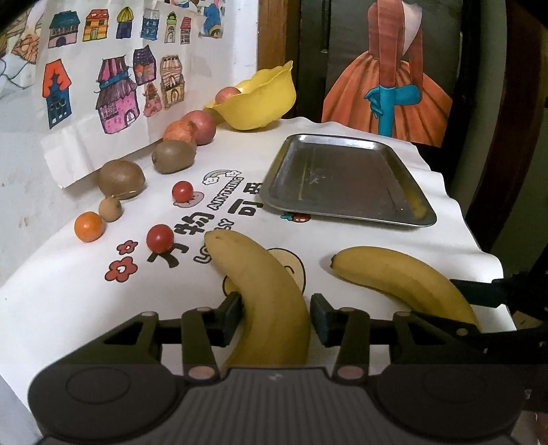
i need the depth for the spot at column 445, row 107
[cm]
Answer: approximately 81.3cm
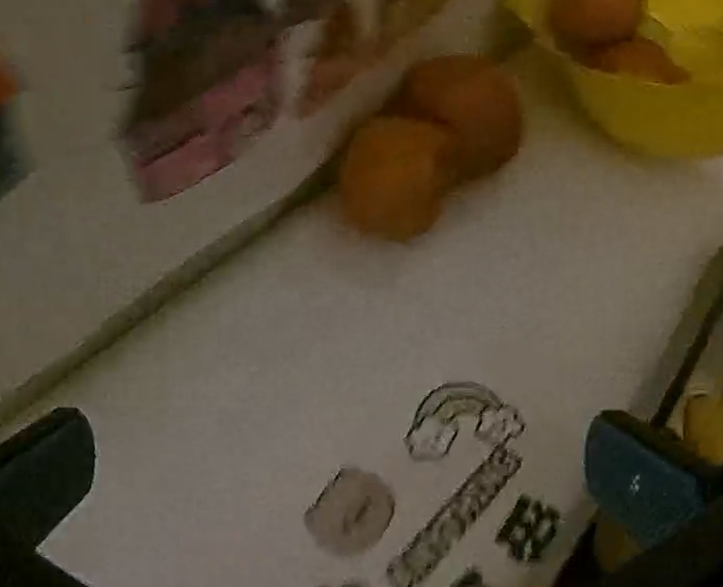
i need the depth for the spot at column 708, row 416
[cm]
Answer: approximately 34.5cm
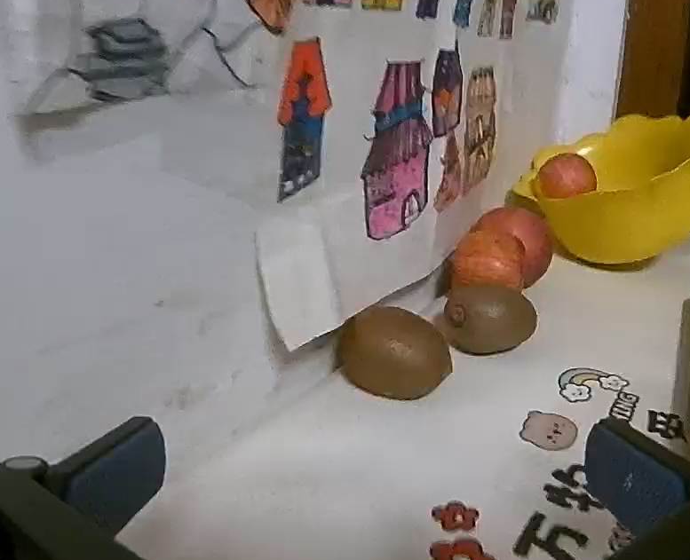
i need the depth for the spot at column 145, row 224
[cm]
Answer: approximately 25.3cm
